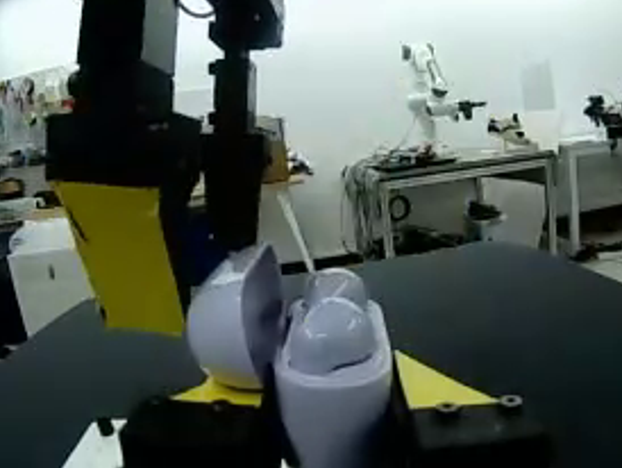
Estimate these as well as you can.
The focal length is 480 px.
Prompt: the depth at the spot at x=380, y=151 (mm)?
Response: Approximately 3056mm.

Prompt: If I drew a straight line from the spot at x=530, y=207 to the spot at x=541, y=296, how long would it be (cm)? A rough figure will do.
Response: Approximately 252cm.

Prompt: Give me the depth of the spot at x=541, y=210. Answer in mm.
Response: Approximately 2635mm.

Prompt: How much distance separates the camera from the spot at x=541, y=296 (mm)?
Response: Approximately 466mm.

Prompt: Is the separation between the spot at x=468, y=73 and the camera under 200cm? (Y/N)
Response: N.

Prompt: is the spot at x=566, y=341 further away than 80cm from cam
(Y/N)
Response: N.

